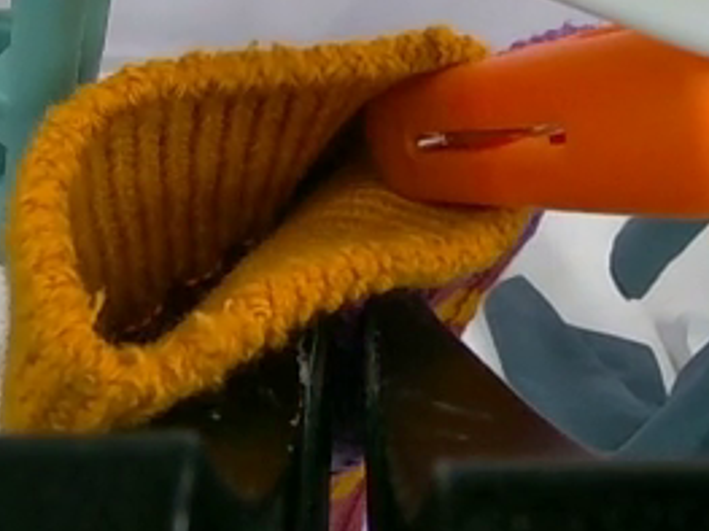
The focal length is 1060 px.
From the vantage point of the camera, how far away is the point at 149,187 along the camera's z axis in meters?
0.101

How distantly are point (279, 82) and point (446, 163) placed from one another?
0.019 meters

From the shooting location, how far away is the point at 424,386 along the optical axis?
9.4cm

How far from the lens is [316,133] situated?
10.6 centimetres

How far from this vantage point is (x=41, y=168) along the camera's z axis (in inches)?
3.61

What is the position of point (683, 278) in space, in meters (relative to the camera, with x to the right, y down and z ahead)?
(0.255, 0.009, 0.827)

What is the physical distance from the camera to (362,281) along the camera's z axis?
10.4 cm

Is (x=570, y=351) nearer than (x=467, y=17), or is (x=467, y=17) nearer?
(x=570, y=351)

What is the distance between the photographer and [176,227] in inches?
4.23

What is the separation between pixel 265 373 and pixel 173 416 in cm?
1.2

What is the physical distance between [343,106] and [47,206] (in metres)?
0.031

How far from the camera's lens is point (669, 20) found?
7.2 cm

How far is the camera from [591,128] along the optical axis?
0.092 meters

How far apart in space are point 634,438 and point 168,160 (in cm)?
54.4

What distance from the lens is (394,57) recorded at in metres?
0.102

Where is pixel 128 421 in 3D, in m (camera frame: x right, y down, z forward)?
(-0.018, 0.012, 0.085)

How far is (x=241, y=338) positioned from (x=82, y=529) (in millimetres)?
58

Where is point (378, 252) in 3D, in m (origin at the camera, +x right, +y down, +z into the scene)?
(0.002, -0.002, 0.105)

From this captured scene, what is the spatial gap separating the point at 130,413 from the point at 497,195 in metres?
0.041
